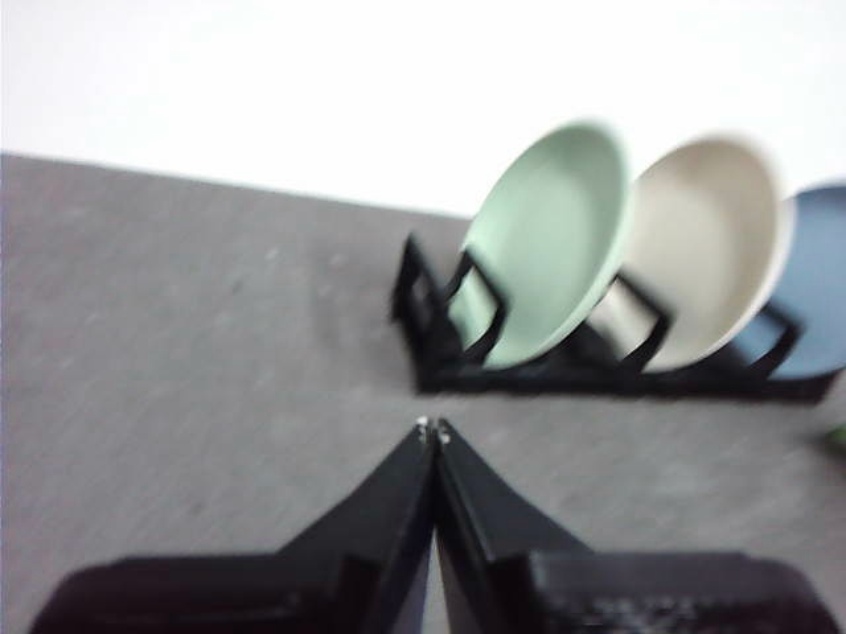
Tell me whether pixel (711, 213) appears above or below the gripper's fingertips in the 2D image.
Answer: above
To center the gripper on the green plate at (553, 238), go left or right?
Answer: right
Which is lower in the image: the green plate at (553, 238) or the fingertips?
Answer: the fingertips
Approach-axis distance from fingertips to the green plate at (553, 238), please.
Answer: around 36 centimetres
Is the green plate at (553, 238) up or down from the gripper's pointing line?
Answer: down
